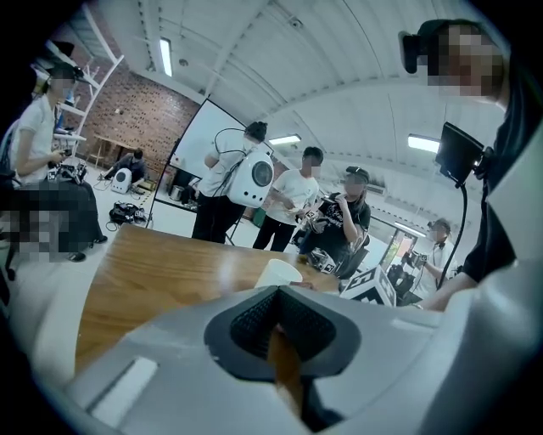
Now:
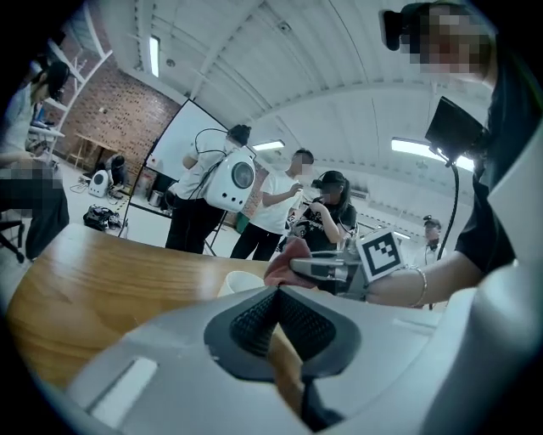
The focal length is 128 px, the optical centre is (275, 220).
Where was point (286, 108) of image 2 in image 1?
[302, 103]
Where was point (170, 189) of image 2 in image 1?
[191, 184]
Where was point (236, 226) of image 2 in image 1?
[252, 218]
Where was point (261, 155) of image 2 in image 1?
[278, 149]
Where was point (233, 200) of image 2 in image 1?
[254, 198]
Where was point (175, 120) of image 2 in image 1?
[194, 119]
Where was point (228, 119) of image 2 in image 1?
[244, 114]
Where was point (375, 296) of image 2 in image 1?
hidden
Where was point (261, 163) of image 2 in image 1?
[277, 157]
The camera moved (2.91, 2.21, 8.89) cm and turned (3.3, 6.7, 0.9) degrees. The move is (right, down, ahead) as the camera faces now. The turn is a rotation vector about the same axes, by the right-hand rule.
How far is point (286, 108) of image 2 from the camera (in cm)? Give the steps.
Same point in image 1: (302, 103)
Lens distortion: too large to triangulate
Estimated depth ~ 185.4 cm
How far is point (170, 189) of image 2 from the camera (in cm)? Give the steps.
Same point in image 1: (191, 184)
Lens distortion: too large to triangulate
Estimated depth ~ 224.7 cm
